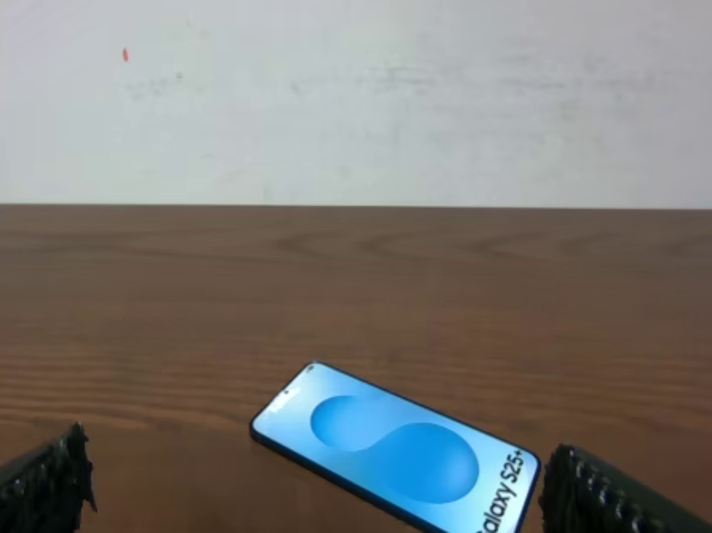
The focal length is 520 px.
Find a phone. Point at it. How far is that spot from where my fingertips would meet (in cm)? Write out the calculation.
Where the fingertips would meet: pixel (313, 470), depth ~ 9.5 cm
Phone: pixel (439, 473), depth ~ 28.4 cm
Forward = object depth - fingertip depth = 28.4 - 9.5 = 18.9 cm
Right of the fingertips ~ 6.7 cm
Down from the fingertips ~ 6.8 cm
Straight-line distance = sqrt(forward**2 + right**2 + down**2) = sqrt(18.9**2 + 6.7**2 + 6.8**2) = 21.2 cm
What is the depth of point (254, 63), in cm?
53.5
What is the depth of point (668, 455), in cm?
30.2
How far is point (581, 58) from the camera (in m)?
0.533
